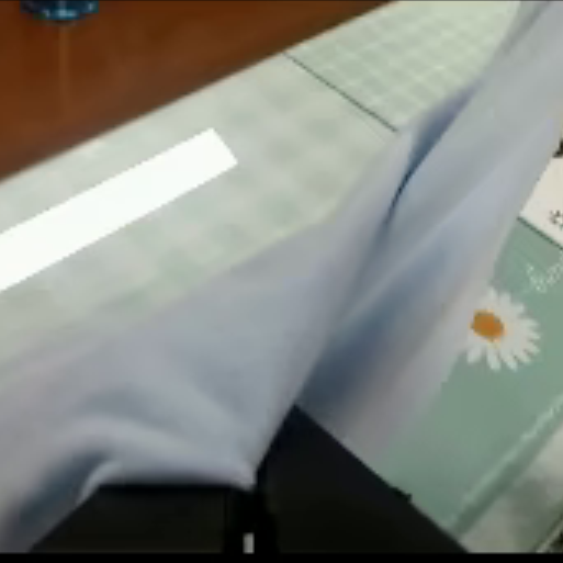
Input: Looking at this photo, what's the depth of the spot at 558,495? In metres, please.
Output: 0.78m
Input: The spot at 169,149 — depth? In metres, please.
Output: 0.99m
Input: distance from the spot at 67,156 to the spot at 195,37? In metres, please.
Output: 0.29m
